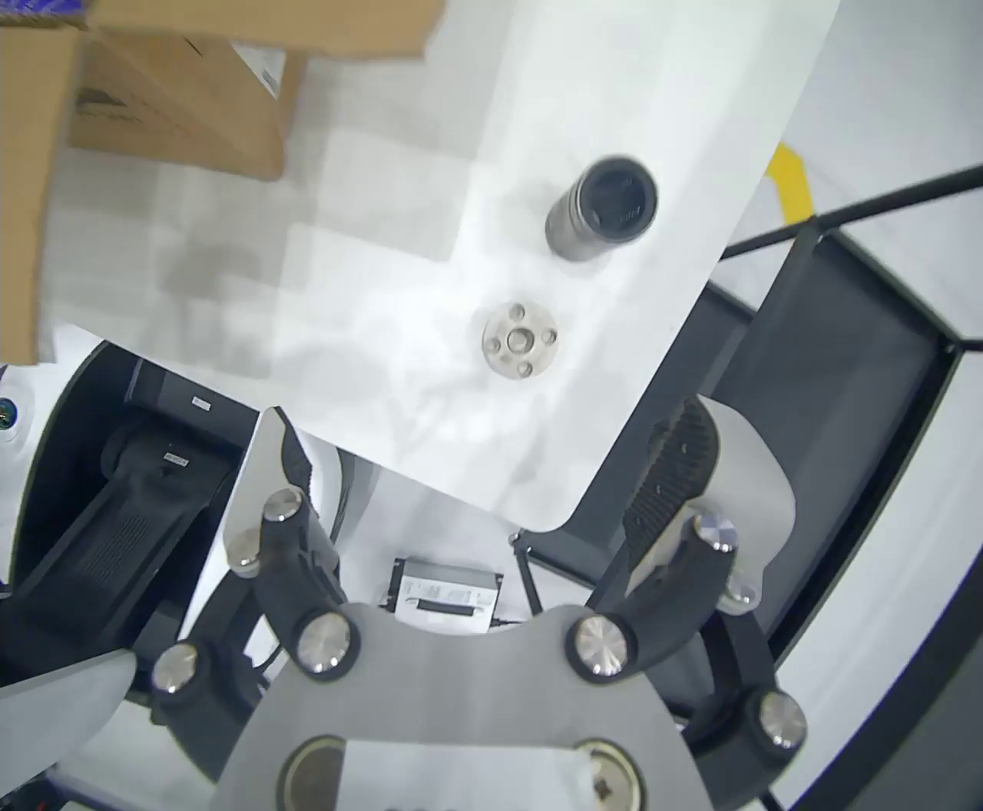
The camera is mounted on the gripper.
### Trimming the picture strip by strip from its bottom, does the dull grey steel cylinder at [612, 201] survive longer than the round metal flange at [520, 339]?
yes

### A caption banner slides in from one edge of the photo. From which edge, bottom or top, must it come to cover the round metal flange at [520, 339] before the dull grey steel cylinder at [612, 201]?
bottom

